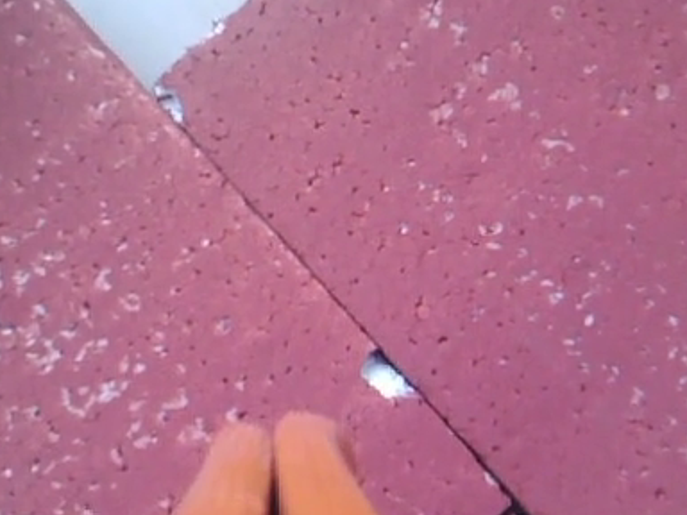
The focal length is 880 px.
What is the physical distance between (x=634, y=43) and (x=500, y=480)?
0.104 meters

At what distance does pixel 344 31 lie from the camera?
0.666 feet

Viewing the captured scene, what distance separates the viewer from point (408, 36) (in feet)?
0.670

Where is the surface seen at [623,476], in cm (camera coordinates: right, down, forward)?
(6.2, 4.8, 20.2)

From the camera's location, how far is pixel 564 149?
20.5 cm

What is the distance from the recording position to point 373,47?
0.667 feet

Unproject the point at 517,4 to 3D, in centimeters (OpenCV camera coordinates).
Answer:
(4.0, -5.8, 20.7)

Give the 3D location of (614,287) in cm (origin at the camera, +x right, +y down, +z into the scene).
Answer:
(6.1, 0.7, 20.4)

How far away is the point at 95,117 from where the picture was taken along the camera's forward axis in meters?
0.193

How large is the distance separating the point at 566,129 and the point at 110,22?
10.8cm

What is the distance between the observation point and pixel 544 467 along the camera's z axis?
0.657ft

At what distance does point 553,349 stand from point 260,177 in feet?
0.251

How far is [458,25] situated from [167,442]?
0.115m

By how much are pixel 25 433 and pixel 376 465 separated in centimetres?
7.7

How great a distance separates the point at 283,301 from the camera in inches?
7.76

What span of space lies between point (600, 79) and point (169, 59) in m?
0.099

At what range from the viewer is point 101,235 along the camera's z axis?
7.54 inches

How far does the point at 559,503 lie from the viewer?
7.88 inches
